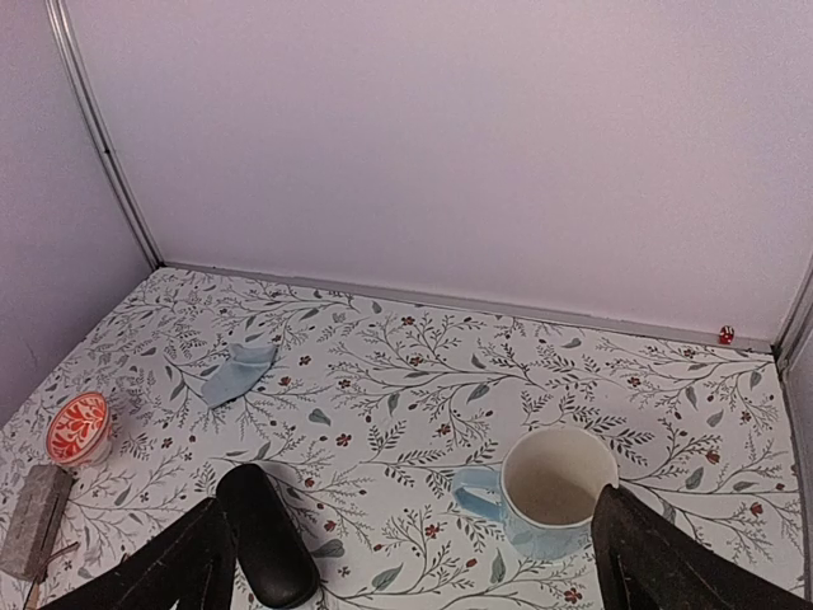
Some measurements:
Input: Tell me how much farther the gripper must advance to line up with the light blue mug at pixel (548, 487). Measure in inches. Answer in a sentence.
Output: The along-axis distance from the fingertips to the light blue mug at pixel (548, 487) works out to 6.2 in.
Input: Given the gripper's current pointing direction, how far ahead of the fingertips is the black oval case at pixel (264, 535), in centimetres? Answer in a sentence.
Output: The forward distance from the fingertips along the gripper's axis to the black oval case at pixel (264, 535) is 15.0 cm.
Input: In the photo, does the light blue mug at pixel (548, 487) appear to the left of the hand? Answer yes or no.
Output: no
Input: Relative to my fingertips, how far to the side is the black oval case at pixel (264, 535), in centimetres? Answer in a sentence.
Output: The left-right offset of the black oval case at pixel (264, 535) with respect to the end effector is 12.7 cm to the left.
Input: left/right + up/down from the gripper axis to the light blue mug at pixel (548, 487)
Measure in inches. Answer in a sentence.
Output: The sideways and vertical offset from the gripper's axis to the light blue mug at pixel (548, 487) is 4.4 in to the right and 7.1 in down.
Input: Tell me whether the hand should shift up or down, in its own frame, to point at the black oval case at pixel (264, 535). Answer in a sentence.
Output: In the end effector's frame, pointing straight at the black oval case at pixel (264, 535) requires the gripper to move down.
